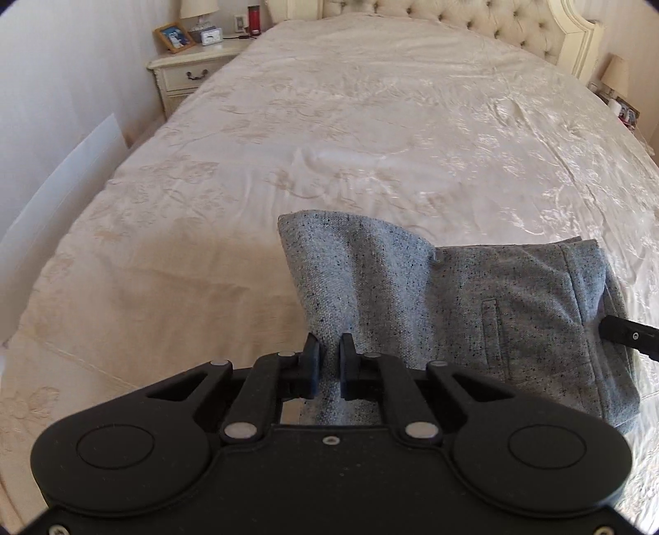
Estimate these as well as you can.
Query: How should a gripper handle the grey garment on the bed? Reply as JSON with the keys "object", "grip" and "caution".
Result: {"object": "grey garment", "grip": "pinch the fabric firmly at an edge or fold", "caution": "move slowly so the garment does not unfold or drag the bedspread along"}
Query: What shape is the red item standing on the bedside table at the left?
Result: It is an upright cylinder.
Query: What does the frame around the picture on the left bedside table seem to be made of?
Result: The picture frame seems to be made of wood.
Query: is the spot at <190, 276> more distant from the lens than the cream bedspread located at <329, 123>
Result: no
